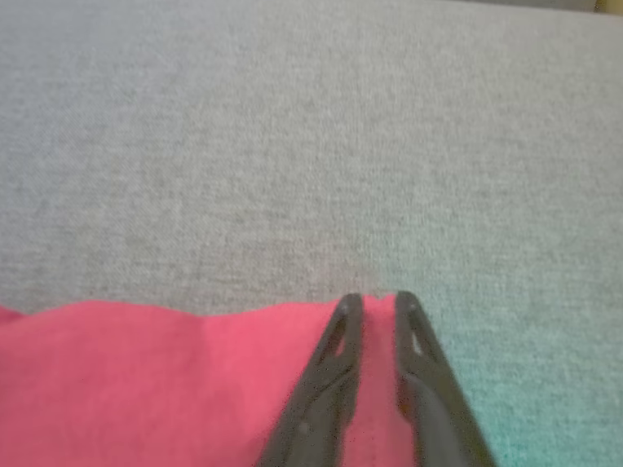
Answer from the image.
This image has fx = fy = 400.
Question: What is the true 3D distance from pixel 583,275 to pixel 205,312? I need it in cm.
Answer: 11.8 cm

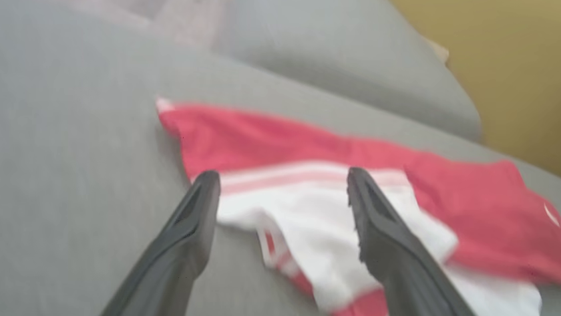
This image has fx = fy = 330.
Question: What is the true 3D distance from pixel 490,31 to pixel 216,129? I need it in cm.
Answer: 90.7 cm

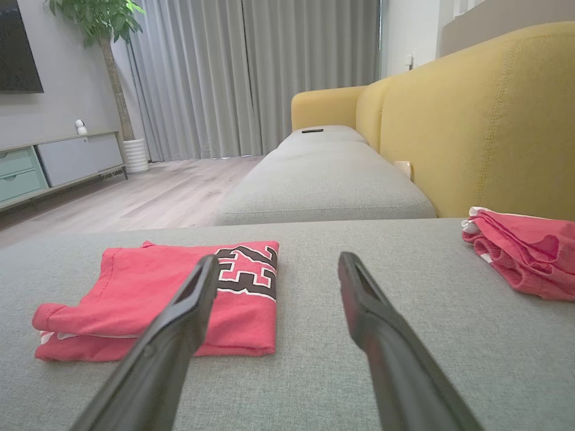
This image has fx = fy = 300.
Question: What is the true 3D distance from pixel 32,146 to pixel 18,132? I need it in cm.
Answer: 46.1 cm

